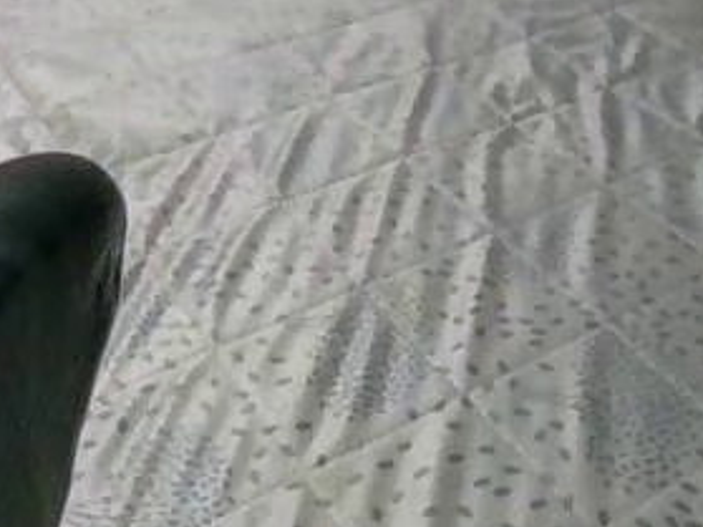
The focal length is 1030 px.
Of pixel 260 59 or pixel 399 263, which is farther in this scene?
pixel 260 59

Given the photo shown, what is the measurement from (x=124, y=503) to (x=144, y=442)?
0.117ft

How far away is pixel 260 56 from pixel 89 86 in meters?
0.14

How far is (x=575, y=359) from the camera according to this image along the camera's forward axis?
57.0 centimetres

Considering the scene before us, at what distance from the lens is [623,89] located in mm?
765

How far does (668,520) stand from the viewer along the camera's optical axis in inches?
19.47

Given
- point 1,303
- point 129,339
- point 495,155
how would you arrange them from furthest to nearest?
point 495,155
point 129,339
point 1,303

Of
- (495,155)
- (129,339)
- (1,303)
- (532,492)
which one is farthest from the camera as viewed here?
(495,155)

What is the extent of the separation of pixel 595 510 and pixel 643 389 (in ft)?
0.27

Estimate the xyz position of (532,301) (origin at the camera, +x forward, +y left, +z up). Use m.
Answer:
(0.604, -0.107, -0.021)

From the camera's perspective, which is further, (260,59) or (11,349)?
(260,59)

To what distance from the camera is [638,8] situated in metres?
0.85

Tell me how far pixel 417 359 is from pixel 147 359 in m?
0.15

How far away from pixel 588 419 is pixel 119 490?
23.9 cm

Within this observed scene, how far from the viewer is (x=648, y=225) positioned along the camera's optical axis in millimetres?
652

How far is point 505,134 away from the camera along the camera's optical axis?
727 mm

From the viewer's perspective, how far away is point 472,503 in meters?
0.50

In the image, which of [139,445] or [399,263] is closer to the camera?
[139,445]

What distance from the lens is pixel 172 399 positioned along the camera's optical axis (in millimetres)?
558

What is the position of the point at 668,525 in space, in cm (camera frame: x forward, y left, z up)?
(49.2, -14.9, -12.2)

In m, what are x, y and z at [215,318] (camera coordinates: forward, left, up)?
(0.601, 0.079, -0.031)

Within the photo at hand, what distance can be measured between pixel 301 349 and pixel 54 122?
11.76 inches

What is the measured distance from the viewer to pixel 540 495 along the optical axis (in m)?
0.51
